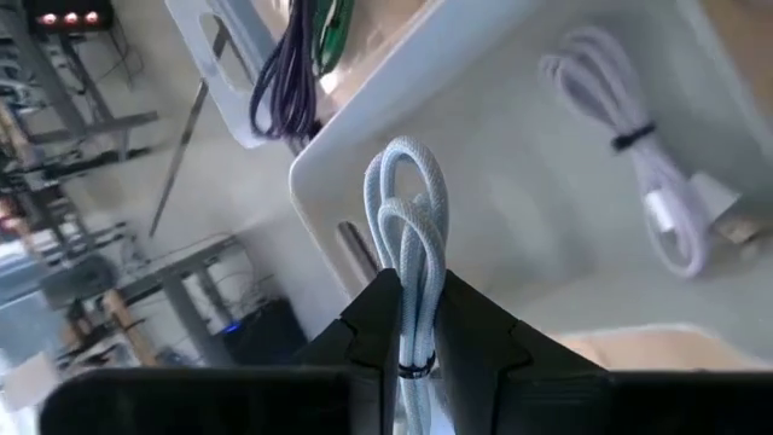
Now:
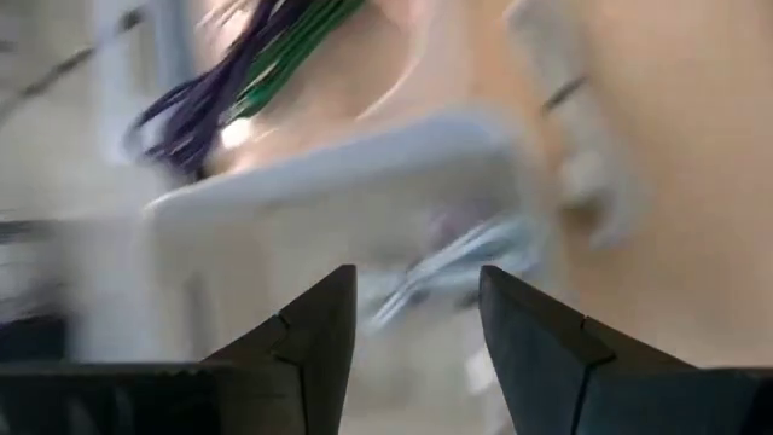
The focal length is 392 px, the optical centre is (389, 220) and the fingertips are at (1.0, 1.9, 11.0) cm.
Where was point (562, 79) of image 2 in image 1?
out of view
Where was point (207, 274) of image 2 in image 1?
[351, 217]
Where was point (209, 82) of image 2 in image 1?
[287, 46]
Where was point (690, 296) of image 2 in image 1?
out of view
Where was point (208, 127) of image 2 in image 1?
[304, 86]
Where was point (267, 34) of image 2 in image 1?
out of view
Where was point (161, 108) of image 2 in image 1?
[261, 91]
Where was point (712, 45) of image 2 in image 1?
out of view
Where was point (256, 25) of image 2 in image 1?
out of view
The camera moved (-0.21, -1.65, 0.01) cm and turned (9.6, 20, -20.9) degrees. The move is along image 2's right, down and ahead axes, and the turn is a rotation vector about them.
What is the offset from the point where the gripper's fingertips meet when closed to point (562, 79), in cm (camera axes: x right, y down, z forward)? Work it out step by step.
In image 1: out of view, so can't triangulate
Depth ~ 17.8 cm
Right of the camera = (x - centre x) * depth / focal length = (562 - 389) * 17.8 / 392 = 7.9 cm
Down from the camera = (y - centre y) * depth / focal length = (79 - 220) * 17.8 / 392 = -6.4 cm
From the fingertips = (right, down, depth) - fingertips = (7.9, -6.4, 17.8) - (1.0, 1.9, 11.0) = (6.9, -8.3, 6.8) cm
Is that point where the fingertips would close? no
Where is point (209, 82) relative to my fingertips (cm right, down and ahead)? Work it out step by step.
In image 1: (287, 46)
Lens distortion: small
Corrected for the turn = (287, 46) rotated by (-9.6, -20, 20.9) degrees = (203, 50)
Shift in y = 50 - 82 = -32 px
Pixels from centre = 50 - 220 = -170 px
Depth = (focal length * move down - pixels from centre * move ahead) / shift = (392 * (-1.65) - (-170) * 0.01) / (-32) = (-646.8 - (-1.7)) / (-32) = -645.1 / (-32) = 20.2 cm
Right of the camera = (x - centre x) * depth / focal length = (209 - 389) * 20.2 / 392 = -9.3 cm
Down from the camera = (y - centre y) * depth / focal length = (82 - 220) * 20.2 / 392 = -7.1 cm
From the fingertips = (right, down, depth) - fingertips = (-9.3, -7.1, 20.2) - (1.0, 1.9, 11.0) = (-10.3, -9.0, 9.2) cm
Is that point where the fingertips would close? no
